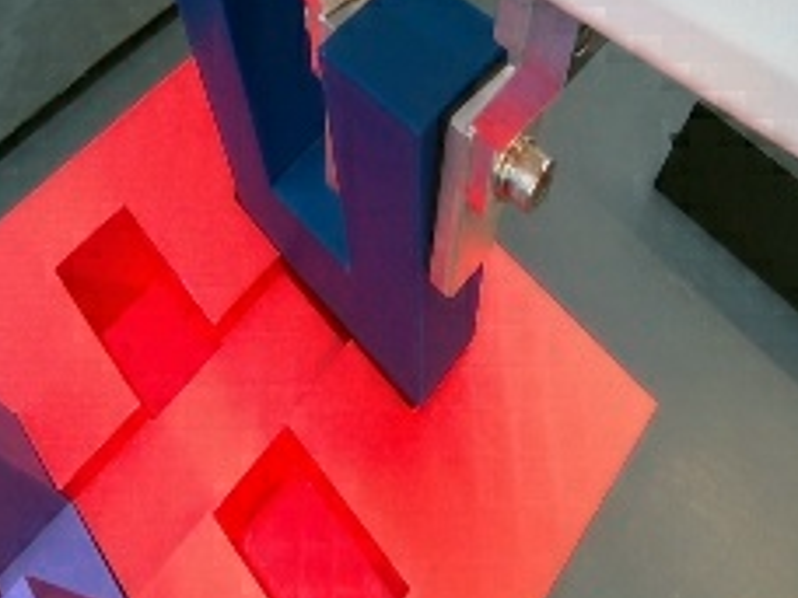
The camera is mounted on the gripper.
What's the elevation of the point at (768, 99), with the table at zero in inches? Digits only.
7.6

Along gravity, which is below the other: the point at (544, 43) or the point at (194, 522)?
point at (194, 522)

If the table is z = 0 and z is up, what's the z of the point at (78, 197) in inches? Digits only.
2.1

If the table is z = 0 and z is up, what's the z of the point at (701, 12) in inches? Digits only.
7.7

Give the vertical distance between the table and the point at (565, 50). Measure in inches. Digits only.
6.8

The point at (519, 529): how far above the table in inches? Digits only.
2.1

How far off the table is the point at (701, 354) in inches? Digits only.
0.0

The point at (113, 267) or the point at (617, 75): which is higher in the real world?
point at (113, 267)

